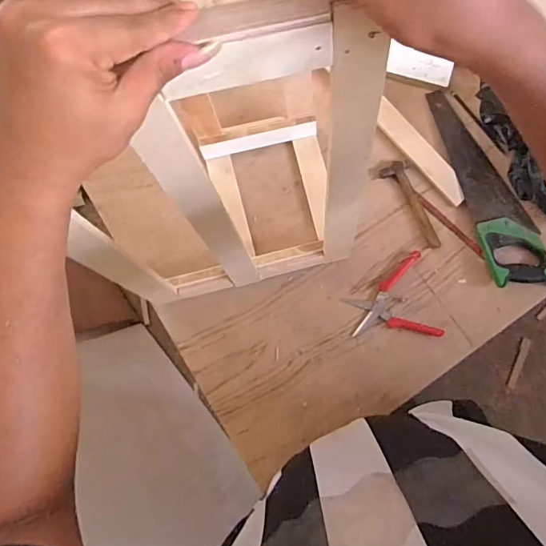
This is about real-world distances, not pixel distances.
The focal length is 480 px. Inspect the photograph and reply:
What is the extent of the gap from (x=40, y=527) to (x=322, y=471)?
9.13 inches

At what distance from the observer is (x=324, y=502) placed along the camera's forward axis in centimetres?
40.3

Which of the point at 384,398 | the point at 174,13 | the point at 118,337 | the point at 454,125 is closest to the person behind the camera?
the point at 174,13

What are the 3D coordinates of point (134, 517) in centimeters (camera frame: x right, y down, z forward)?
(-34.4, 63.0, 134.1)

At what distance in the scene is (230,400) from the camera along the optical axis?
0.834 meters

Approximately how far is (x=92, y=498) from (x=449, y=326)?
1009 mm

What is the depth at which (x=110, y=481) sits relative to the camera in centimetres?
134.0

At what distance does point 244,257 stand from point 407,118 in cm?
47.8

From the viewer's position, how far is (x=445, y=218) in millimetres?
863

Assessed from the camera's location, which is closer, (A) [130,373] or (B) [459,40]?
(B) [459,40]

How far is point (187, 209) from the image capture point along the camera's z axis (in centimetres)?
52.0

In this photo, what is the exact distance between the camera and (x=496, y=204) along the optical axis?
0.845 meters

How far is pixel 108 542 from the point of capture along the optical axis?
1291 mm

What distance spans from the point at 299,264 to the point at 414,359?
0.844 ft

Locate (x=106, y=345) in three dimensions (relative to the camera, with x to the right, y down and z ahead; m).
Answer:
(-0.444, 0.193, 1.402)

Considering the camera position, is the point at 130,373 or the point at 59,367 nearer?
the point at 59,367

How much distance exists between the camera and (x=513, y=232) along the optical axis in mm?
818

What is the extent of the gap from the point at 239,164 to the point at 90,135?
0.682m

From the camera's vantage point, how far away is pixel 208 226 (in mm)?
577

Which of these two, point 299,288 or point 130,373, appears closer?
point 299,288

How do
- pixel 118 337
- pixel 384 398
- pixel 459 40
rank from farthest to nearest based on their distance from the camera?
pixel 118 337 > pixel 384 398 > pixel 459 40

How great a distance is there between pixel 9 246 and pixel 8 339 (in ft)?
0.181

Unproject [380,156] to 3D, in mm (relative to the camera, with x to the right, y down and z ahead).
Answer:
(215, -230, 899)
